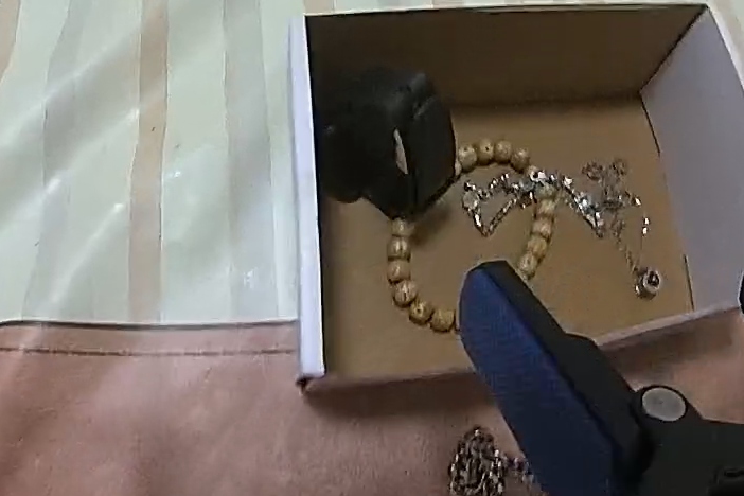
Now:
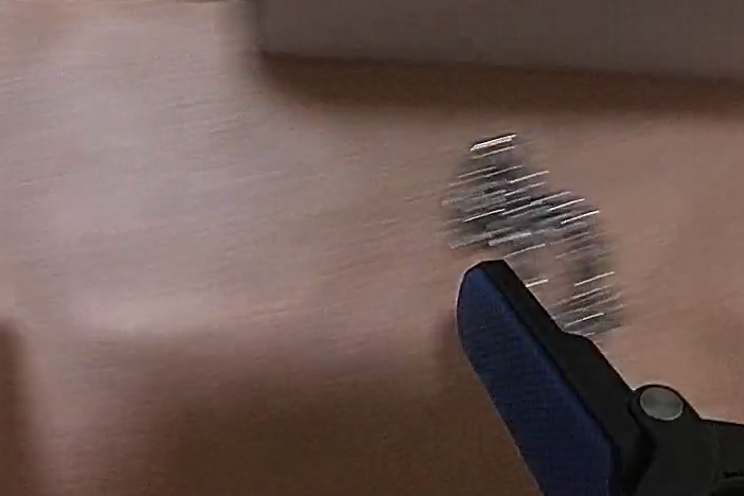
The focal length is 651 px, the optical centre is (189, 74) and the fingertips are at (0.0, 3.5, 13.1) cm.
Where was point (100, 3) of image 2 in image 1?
[192, 359]
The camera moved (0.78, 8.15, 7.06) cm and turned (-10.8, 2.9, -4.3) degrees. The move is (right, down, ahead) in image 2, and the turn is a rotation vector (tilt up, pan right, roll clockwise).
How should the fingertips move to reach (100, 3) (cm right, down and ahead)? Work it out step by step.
Match in image 1: (192, 359)
Lens distortion: too large to triangulate
Depth ≈ 17.2 cm
Right of the camera = (x - centre x) × depth / focal length = (100 - 189) × 17.2 / 651 = -2.4 cm
Down from the camera = (y - centre y) × depth / focal length = (3 - 74) × 17.2 / 651 = -1.9 cm
Offset = (right, down, depth) - fingertips = (-2.4, -1.9, 17.2) - (0.0, 3.5, 13.1) = (-2.4, -5.4, 4.1) cm
Between the fingers? no
